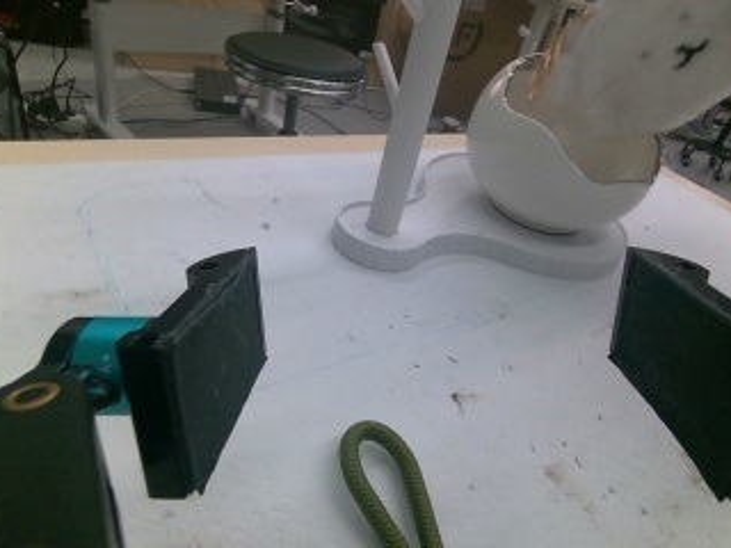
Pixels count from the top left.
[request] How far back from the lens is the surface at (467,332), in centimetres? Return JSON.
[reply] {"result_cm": 26.1}
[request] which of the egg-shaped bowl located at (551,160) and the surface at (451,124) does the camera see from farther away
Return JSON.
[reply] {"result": "surface at (451,124)"}
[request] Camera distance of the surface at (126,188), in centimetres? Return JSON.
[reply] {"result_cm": 30.3}
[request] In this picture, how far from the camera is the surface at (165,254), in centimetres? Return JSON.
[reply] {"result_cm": 26.1}
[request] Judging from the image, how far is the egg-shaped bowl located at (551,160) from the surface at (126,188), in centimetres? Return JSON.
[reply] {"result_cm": 25.7}
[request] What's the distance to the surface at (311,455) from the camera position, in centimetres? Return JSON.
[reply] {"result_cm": 18.3}
